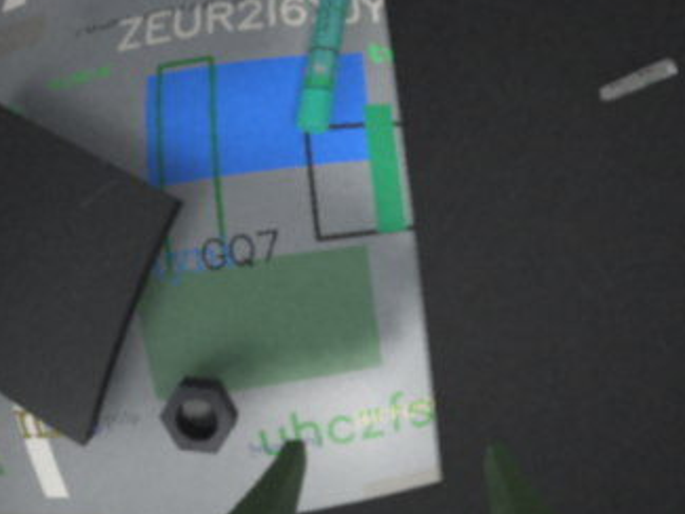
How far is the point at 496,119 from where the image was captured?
1.14 meters

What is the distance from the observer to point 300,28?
11.9cm

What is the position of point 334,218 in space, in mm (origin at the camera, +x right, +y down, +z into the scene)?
(-2, -11, 121)

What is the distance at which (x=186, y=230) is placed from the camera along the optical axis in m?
0.12

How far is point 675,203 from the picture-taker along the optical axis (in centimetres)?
125.8

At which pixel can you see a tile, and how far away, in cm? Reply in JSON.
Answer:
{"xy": [43, 268], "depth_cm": 10.0}

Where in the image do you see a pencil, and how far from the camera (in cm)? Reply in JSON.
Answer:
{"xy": [331, 13], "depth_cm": 11.2}

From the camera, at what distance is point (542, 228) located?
116.3cm

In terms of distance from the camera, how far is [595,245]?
1.19 metres

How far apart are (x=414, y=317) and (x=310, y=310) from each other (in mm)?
31

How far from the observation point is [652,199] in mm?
1237

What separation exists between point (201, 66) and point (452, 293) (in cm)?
107.5

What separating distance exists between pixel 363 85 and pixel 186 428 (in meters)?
0.11

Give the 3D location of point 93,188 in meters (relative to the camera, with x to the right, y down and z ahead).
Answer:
(-0.070, -0.020, 0.103)

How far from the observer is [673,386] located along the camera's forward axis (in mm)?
1262

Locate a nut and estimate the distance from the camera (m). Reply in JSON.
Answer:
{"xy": [190, 430], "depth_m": 0.110}
